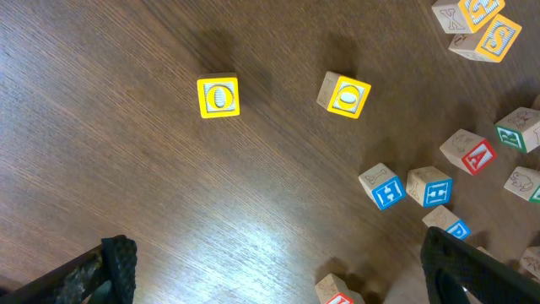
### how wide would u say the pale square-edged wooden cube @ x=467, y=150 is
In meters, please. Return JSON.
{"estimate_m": 0.043}

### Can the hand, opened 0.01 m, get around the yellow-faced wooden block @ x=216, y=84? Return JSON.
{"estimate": false}

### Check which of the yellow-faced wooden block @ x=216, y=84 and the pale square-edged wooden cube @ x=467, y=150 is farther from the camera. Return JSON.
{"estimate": "pale square-edged wooden cube"}

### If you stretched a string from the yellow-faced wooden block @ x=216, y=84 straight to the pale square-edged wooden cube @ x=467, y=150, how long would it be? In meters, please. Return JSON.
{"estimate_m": 0.250}

